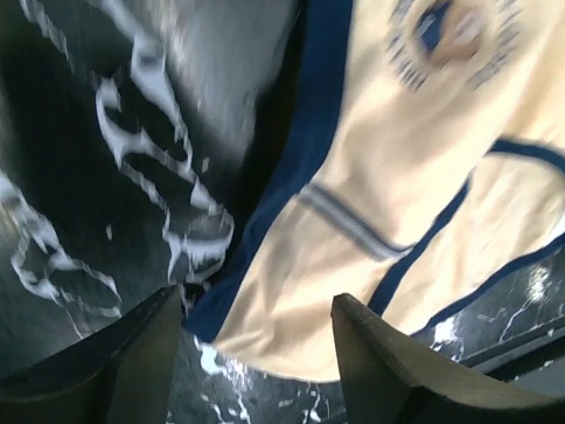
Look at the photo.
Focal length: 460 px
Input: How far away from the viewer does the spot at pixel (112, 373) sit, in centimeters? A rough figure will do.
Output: 8 cm
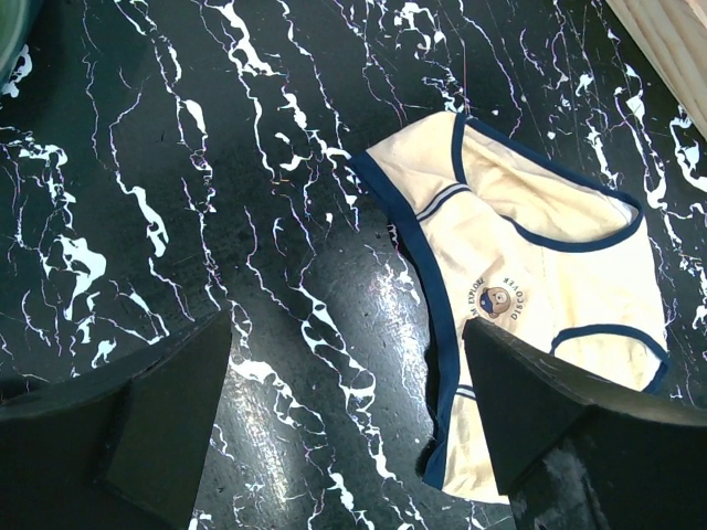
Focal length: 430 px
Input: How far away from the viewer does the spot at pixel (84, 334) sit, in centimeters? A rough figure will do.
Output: 29 cm
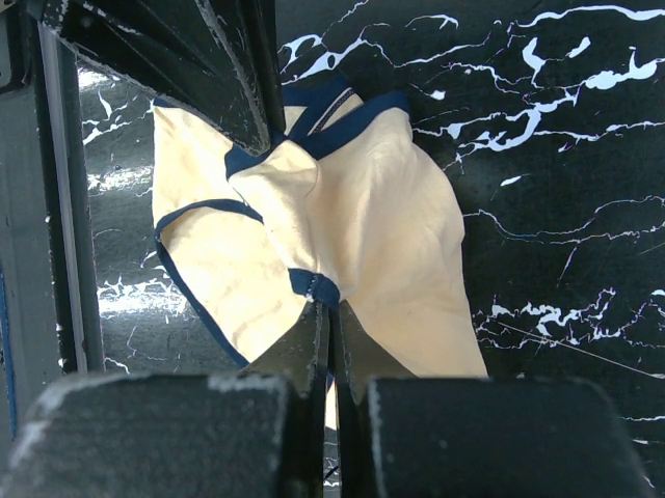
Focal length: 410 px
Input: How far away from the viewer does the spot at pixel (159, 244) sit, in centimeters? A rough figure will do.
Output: 28 cm
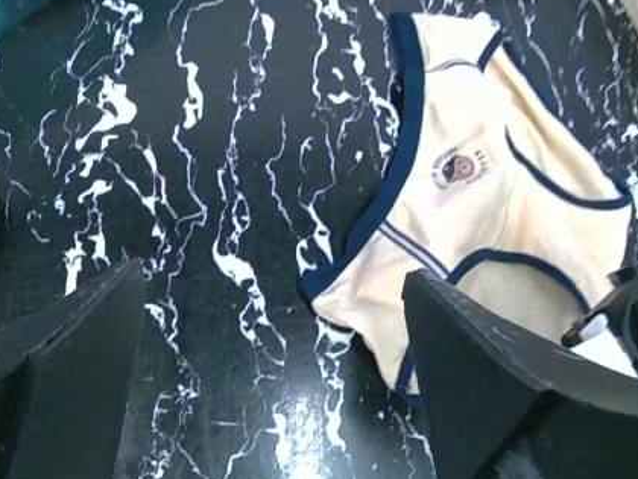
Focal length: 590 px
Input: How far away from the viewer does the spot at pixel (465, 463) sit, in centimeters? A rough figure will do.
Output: 11 cm
